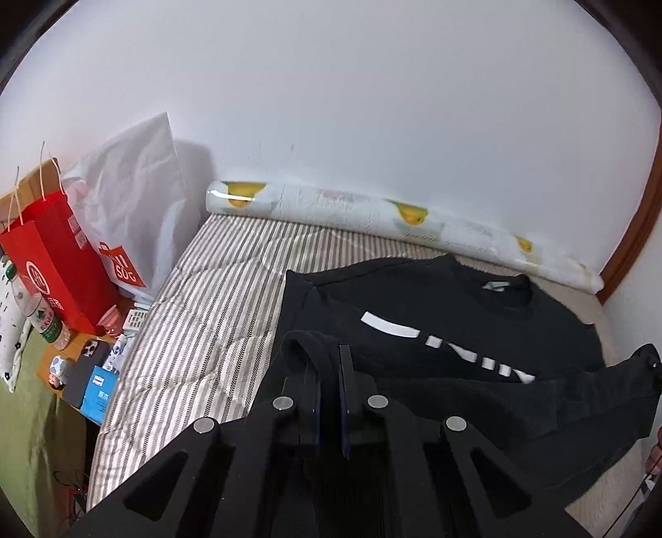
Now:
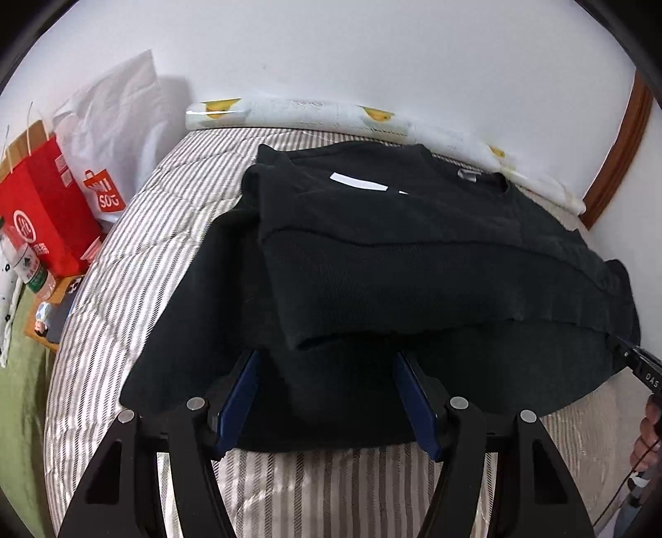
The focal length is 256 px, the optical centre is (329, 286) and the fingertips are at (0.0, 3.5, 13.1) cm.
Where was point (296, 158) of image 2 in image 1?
[325, 284]
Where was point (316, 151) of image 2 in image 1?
[346, 272]
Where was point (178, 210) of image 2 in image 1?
[204, 341]
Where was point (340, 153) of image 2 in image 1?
[371, 274]
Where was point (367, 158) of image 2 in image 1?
[398, 282]
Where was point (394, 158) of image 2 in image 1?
[424, 279]
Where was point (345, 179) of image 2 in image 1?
[376, 322]
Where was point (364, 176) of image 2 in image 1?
[395, 315]
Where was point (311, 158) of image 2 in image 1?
[341, 283]
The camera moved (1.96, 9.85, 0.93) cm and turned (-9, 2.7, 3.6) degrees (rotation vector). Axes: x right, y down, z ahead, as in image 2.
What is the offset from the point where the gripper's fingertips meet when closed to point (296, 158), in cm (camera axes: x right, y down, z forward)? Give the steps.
In image 1: (325, 284)
Lens distortion: too large to triangulate
Depth: about 25.5 cm
Right of the camera: about -3.7 cm
Down from the camera: about -14.1 cm
From the fingertips = (right, down, depth) - fingertips = (-3.7, -14.1, 25.5) - (0.0, 3.5, 13.1) = (-3.7, -17.6, 12.4) cm
Is that point where the fingertips would close? no
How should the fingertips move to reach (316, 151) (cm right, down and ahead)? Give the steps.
In image 1: (346, 272)
Lens distortion: too large to triangulate
Depth: about 27.0 cm
Right of the camera: about -1.6 cm
Down from the camera: about -15.8 cm
From the fingertips = (right, down, depth) - fingertips = (-1.6, -15.8, 27.0) - (0.0, 3.5, 13.1) = (-1.6, -19.3, 13.9) cm
Is that point where the fingertips would close? no
